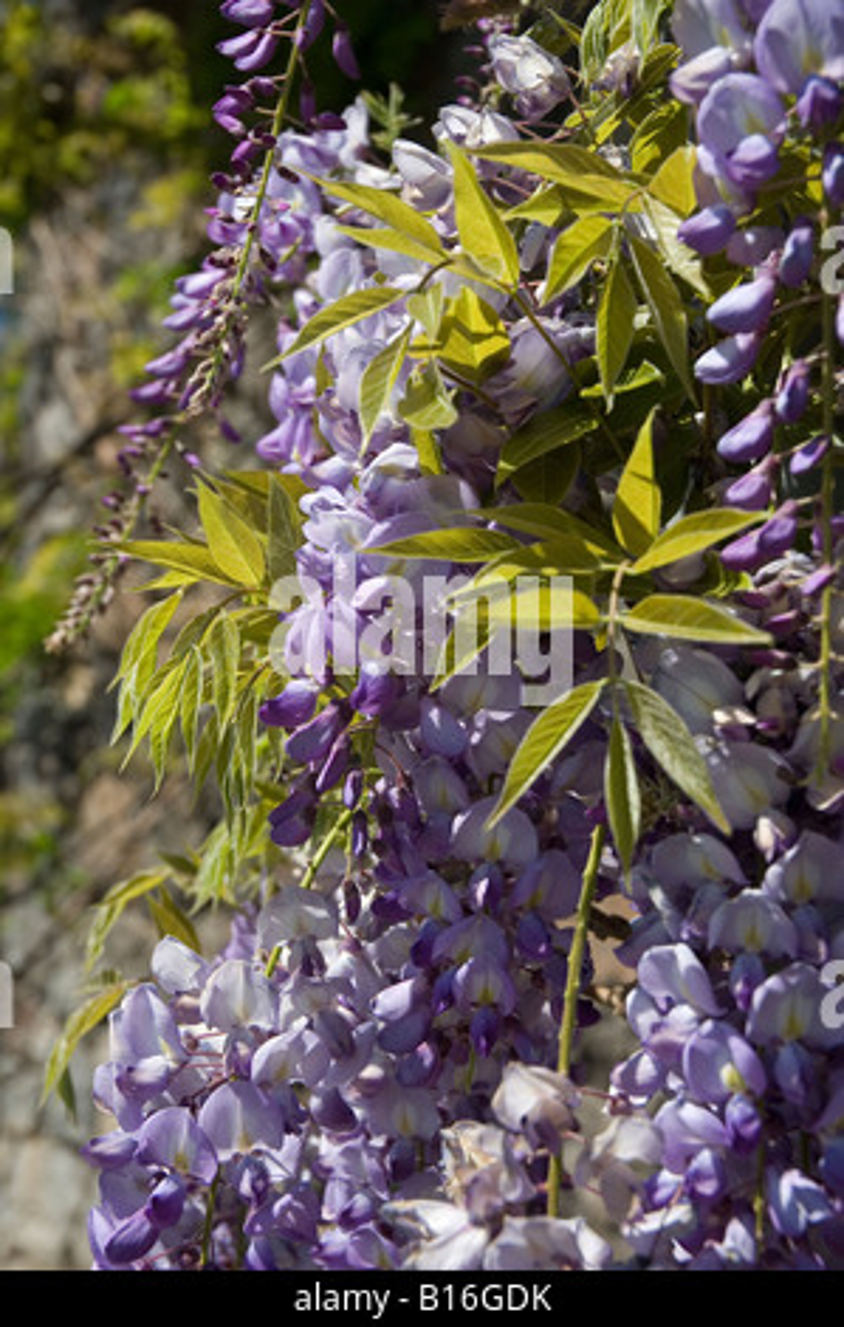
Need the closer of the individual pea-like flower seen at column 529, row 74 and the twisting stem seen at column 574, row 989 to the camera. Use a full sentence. The nearer to the camera, of the individual pea-like flower seen at column 529, row 74 and the twisting stem seen at column 574, row 989, is the twisting stem.
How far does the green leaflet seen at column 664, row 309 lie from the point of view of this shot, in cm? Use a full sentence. Judging by eye, the green leaflet seen at column 664, row 309 is 65 centimetres from the camera.
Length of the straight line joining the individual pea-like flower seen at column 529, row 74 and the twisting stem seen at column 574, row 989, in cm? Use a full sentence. The distance of the individual pea-like flower seen at column 529, row 74 from the twisting stem seen at column 574, row 989 is about 29 centimetres.
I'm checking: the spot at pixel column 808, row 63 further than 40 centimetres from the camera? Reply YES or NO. YES
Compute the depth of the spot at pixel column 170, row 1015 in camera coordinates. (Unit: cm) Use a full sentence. From the viewpoint of this photo, the spot at pixel column 170, row 1015 is 70 centimetres away.
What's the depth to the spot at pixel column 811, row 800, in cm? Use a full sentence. The spot at pixel column 811, row 800 is at a depth of 63 centimetres.
